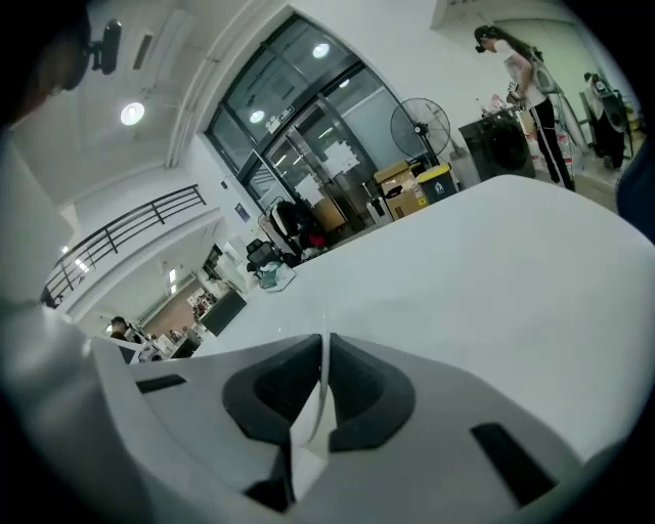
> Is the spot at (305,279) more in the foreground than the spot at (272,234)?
Yes
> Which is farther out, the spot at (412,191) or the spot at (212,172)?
The spot at (212,172)
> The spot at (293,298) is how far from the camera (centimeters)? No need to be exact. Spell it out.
Forty centimetres
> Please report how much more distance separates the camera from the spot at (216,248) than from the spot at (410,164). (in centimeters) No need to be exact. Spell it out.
Two hundred sixty-three centimetres
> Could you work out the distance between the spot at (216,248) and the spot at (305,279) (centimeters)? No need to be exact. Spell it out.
Five hundred eighty-nine centimetres
